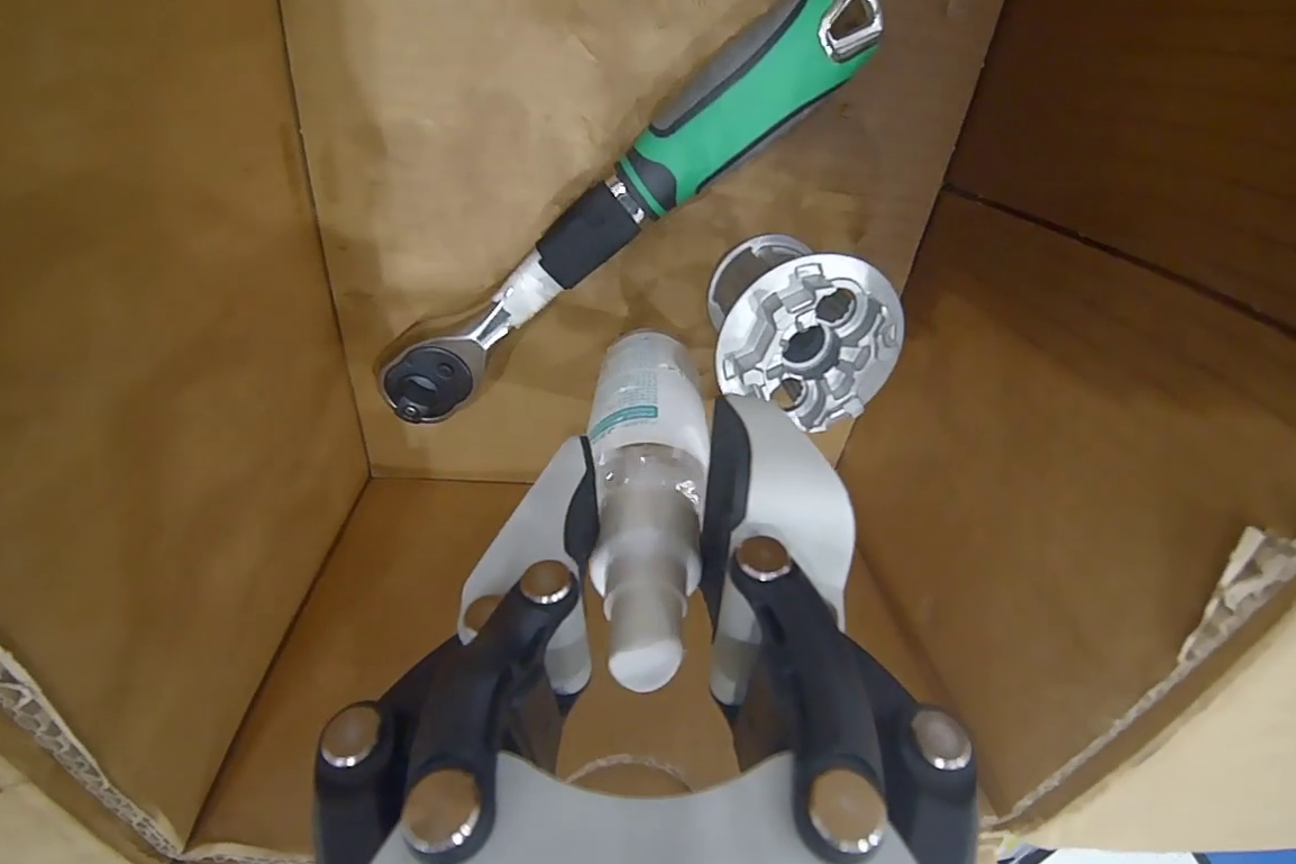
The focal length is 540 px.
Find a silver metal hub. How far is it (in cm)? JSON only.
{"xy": [809, 330], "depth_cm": 16.5}
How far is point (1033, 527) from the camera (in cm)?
15.0
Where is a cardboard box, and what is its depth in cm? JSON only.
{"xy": [255, 142], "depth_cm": 14.2}
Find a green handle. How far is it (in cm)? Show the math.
Location: (794, 55)
Endpoints: (720, 51), (784, 132)
Size in pixels = sqrt((784 - 720)**2 + (132 - 51)**2) = 103 px
True size ~ 3.0 cm
Distance from the camera = focal length * true size / size in pixels = 540 * 3.0 / 103 = 15.7 cm
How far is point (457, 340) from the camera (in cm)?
18.7
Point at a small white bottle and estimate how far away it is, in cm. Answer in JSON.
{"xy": [659, 533], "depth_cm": 10.7}
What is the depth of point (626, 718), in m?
0.165
